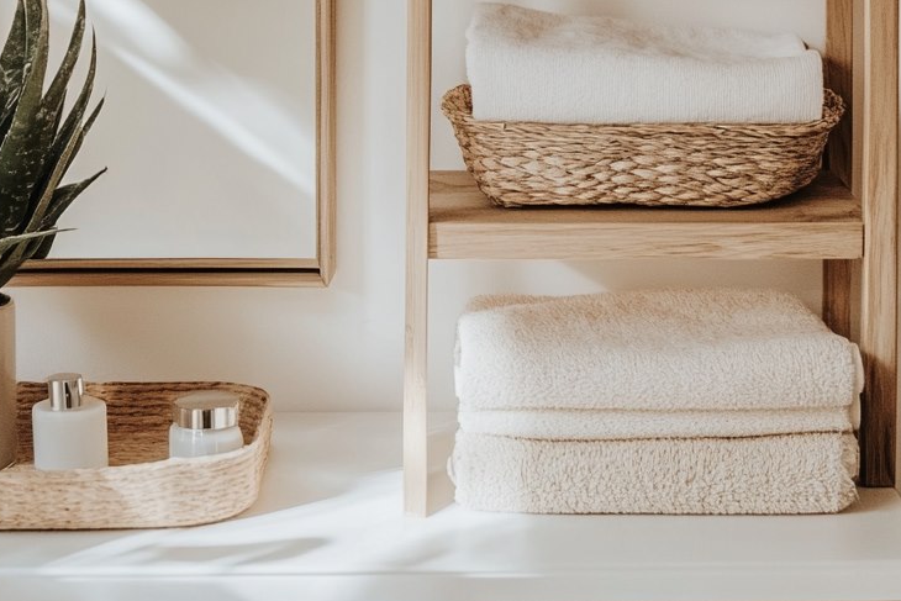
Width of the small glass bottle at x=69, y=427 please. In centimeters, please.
6.0 centimeters.
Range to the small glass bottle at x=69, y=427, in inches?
70.8 inches.
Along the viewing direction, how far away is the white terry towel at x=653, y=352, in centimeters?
179.0 centimeters.
